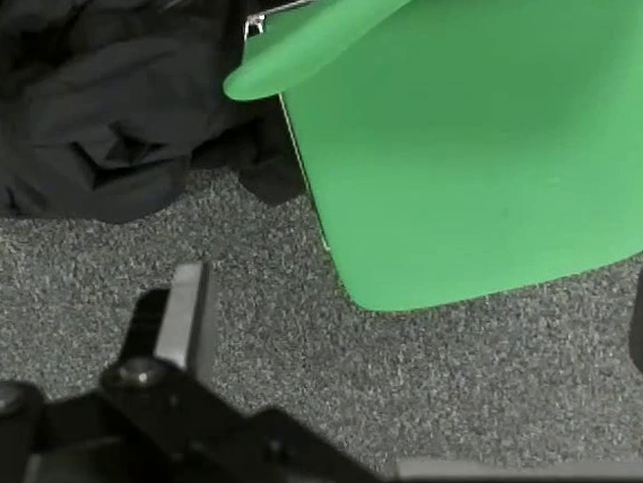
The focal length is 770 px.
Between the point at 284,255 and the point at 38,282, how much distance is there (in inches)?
19.47

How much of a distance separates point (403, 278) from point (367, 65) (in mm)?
294

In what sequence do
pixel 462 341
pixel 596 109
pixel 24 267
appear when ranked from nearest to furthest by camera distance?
1. pixel 596 109
2. pixel 24 267
3. pixel 462 341

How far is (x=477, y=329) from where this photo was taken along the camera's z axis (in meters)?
1.624

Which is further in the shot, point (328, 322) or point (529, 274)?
point (328, 322)

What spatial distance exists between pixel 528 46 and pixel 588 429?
115.5 centimetres

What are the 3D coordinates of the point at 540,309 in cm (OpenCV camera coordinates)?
(44.1, 13.5, 160.8)

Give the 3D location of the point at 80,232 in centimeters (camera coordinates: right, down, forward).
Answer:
(-46.6, -1.8, 147.0)

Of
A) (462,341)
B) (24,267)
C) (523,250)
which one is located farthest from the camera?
(462,341)

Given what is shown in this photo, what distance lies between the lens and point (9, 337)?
158.3 cm

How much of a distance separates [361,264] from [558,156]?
272mm

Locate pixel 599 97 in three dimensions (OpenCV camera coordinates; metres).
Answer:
(0.321, -0.167, 0.911)

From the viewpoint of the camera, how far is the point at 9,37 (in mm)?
1062

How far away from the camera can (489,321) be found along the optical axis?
161.6cm

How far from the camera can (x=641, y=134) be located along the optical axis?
934mm

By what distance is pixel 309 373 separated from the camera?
166.3 centimetres

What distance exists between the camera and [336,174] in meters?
0.921

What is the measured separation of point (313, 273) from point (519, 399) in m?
0.551

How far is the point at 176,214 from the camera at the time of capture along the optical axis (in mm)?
1461

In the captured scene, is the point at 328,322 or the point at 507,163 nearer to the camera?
the point at 507,163

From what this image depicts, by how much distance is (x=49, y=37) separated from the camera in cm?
107.1

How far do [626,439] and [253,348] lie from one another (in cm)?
85.8
